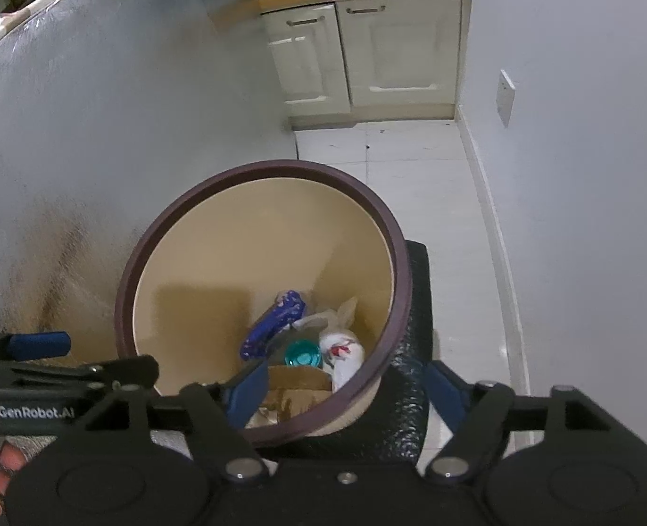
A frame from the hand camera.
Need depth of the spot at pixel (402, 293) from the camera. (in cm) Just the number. 23.2
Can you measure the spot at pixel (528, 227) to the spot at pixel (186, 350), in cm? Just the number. 59.7
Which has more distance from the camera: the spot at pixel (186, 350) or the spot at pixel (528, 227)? spot at pixel (528, 227)
